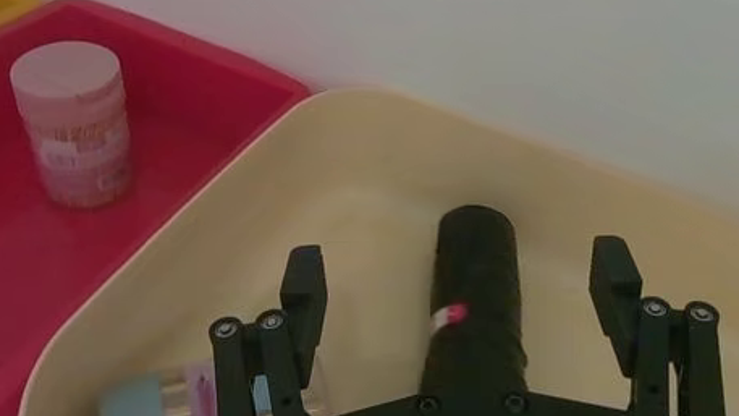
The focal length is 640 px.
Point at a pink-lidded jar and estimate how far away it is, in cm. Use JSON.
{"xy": [68, 88], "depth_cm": 30.7}
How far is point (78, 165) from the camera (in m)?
0.329
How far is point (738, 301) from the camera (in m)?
0.350
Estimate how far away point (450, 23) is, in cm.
34.2
